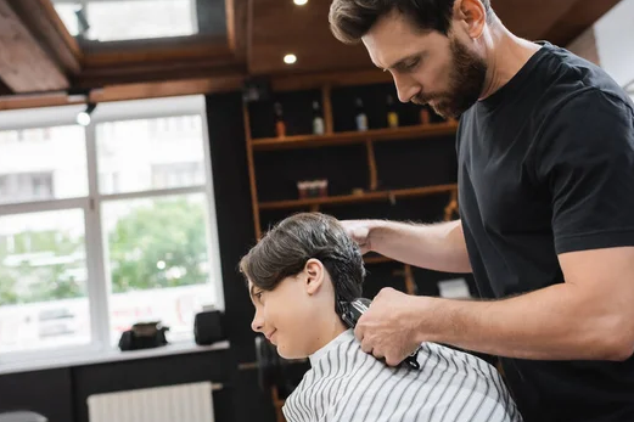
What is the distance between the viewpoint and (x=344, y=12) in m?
1.11

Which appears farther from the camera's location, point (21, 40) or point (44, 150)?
point (44, 150)

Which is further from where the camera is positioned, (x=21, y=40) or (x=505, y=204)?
(x=21, y=40)

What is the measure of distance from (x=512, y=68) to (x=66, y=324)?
17.6ft

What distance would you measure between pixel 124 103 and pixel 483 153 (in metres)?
5.09

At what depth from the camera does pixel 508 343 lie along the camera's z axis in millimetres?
939

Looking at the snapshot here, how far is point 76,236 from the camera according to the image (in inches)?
227

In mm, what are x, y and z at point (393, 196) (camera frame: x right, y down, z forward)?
(622, -119, 5299)

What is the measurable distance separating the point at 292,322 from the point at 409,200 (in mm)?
4416

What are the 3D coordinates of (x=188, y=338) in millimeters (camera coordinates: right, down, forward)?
(-1121, 1110, 5689)

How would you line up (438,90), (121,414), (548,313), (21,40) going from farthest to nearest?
(121,414) > (21,40) > (438,90) > (548,313)

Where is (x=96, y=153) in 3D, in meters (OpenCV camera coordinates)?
(-1.98, -0.51, 5.87)

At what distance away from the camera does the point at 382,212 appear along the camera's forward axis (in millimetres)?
5625

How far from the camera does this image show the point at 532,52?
1111 millimetres

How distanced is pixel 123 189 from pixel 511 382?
200 inches

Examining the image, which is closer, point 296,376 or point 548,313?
point 548,313

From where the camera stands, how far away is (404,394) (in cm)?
115

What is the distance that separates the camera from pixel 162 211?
19.3 feet

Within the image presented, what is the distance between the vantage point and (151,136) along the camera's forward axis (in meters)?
6.02

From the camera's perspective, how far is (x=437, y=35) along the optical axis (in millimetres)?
1063

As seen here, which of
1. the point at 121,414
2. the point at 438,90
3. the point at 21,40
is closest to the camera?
the point at 438,90

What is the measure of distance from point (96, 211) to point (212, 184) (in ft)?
3.61

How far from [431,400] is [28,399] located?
4.78 metres
